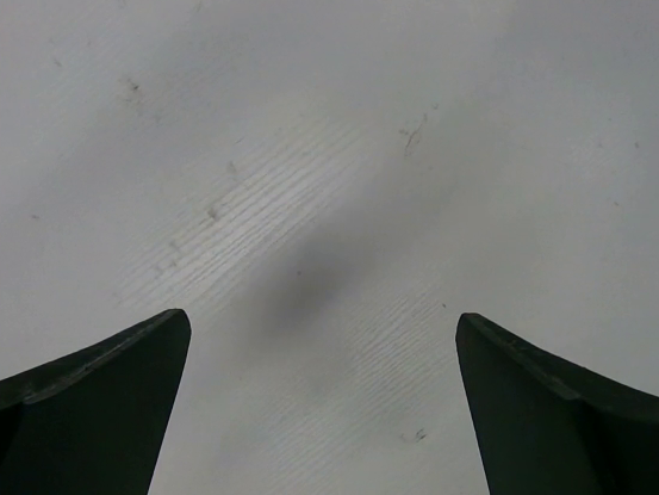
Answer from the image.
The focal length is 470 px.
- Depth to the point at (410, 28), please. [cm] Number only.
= 28.5
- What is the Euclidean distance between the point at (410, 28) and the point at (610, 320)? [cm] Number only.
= 22.6
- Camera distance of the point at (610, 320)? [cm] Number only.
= 29.8
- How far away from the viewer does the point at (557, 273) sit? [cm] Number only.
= 29.4
